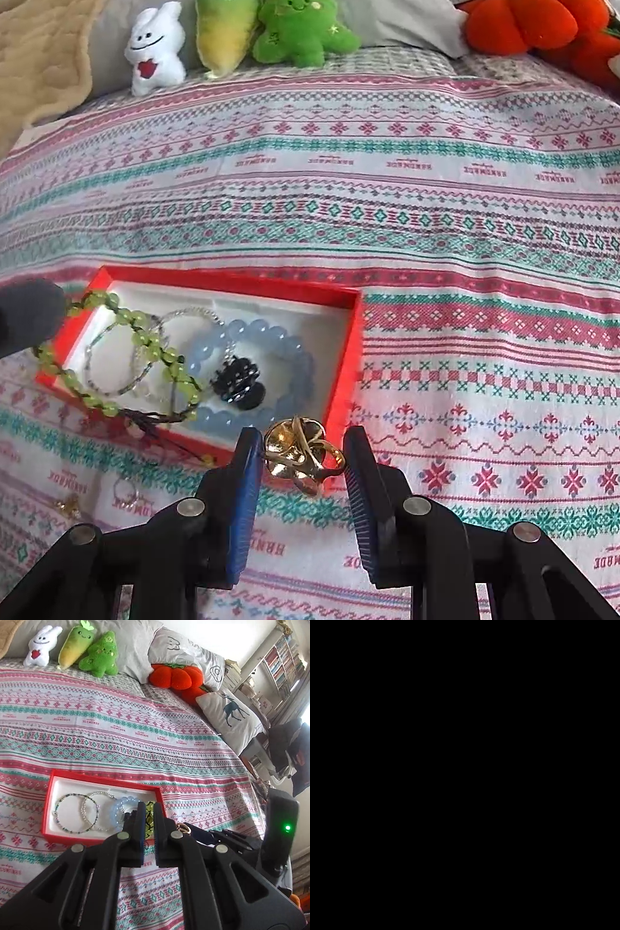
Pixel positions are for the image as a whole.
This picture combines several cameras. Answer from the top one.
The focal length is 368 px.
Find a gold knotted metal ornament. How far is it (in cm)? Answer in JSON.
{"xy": [297, 453], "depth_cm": 11.6}
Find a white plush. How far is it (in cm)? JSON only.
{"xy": [154, 48], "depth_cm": 43.6}
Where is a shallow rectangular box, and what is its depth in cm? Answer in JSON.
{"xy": [351, 343], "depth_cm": 17.2}
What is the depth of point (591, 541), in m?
0.134
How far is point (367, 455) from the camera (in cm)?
10.3
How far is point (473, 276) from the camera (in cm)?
22.8
